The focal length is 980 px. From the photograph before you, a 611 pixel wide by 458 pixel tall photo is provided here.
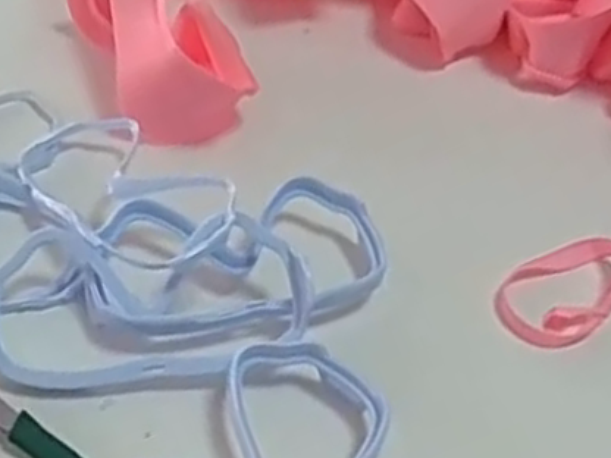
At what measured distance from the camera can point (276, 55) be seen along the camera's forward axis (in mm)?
641

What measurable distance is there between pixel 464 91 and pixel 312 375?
249 mm

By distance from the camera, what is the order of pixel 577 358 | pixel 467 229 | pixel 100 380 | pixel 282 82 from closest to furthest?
pixel 100 380
pixel 577 358
pixel 467 229
pixel 282 82

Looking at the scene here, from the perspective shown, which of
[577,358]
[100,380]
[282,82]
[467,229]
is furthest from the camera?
[282,82]

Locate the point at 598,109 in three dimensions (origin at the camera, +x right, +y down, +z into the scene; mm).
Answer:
(187, -77, 651)

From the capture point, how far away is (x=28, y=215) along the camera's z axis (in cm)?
51.5

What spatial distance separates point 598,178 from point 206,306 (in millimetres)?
257

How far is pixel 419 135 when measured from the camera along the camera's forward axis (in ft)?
1.960

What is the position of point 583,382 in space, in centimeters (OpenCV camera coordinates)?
(13.7, 7.6, 50.1)

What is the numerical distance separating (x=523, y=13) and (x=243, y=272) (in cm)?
30.1

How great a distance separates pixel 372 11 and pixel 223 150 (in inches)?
7.13

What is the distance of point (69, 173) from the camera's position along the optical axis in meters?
0.544

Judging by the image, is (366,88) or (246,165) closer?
(246,165)

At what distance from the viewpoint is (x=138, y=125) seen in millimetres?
544

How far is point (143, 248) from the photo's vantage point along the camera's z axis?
515mm

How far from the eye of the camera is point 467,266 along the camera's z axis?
54.7 centimetres

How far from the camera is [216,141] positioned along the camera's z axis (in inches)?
22.88

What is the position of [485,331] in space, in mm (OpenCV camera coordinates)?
(93, 53, 519)

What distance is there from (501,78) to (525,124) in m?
0.052

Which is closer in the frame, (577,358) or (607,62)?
(577,358)

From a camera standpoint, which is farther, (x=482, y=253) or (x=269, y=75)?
(x=269, y=75)

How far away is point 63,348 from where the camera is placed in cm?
46.2

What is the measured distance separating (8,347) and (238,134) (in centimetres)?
19.9
